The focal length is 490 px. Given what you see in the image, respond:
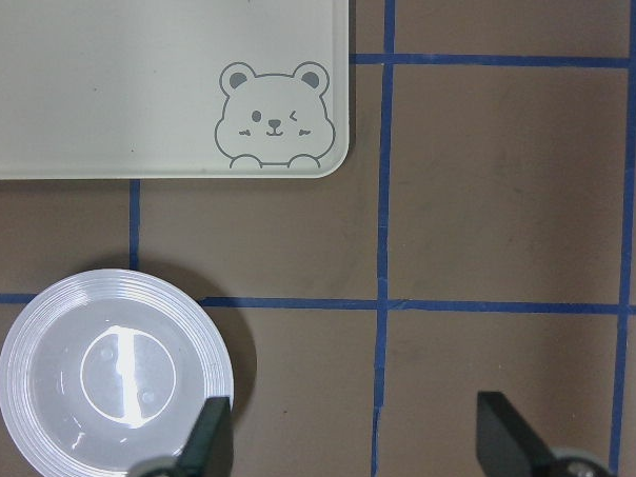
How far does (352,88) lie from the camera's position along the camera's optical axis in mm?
470

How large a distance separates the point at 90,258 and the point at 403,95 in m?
0.34

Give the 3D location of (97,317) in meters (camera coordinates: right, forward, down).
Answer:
(-0.210, 0.466, 0.075)

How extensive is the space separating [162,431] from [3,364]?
0.527 ft

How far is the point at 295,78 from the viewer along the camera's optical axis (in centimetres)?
46.8

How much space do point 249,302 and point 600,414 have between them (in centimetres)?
36.5

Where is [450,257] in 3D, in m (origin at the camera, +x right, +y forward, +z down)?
(0.129, 0.478, 0.018)

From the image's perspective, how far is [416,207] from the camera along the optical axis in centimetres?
47.6

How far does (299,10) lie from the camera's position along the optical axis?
0.47m

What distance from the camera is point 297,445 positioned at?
48.9cm

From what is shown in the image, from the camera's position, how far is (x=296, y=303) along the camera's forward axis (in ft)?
1.58

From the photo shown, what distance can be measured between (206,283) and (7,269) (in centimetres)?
19.9

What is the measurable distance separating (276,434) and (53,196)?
1.057ft

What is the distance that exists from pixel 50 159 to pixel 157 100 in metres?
0.12

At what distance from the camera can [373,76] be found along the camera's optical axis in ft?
1.54

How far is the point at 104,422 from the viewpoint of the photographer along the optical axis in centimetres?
48.1

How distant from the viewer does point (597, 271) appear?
47.8 cm

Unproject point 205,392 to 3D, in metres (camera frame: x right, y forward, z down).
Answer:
(-0.106, 0.462, 0.145)
